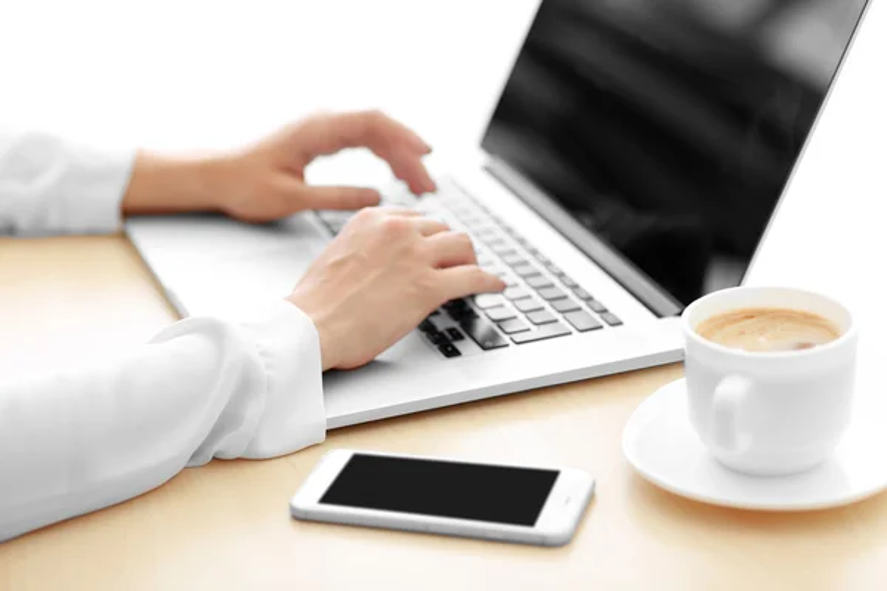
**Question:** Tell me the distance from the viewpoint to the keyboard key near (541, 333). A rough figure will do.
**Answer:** 98 centimetres

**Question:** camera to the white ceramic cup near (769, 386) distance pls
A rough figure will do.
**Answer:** 80 centimetres

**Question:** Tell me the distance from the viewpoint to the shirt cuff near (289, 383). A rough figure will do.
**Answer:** 90 centimetres

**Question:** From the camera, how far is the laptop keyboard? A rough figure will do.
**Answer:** 109 centimetres

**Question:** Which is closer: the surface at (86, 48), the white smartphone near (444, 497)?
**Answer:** the white smartphone near (444, 497)

